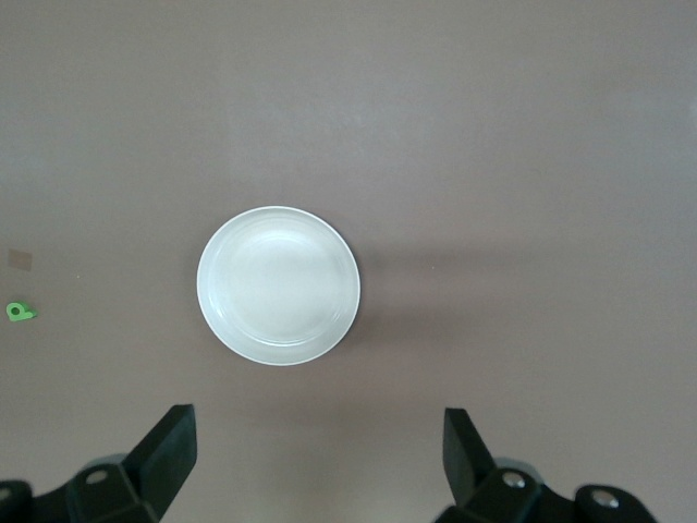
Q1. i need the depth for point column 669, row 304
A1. 522mm

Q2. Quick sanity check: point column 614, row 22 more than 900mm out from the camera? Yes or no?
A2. no

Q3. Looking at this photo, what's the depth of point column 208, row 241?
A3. 526mm

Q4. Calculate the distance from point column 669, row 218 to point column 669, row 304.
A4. 108mm

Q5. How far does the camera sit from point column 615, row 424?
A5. 550mm

